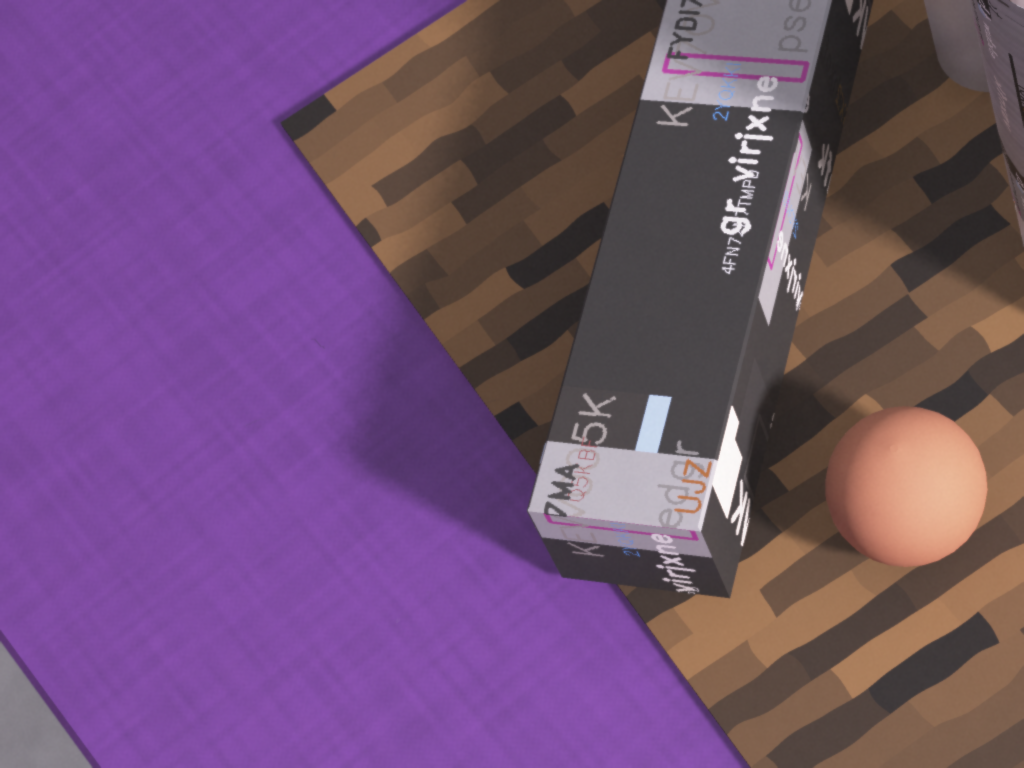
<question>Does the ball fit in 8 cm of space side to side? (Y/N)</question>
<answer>Y</answer>
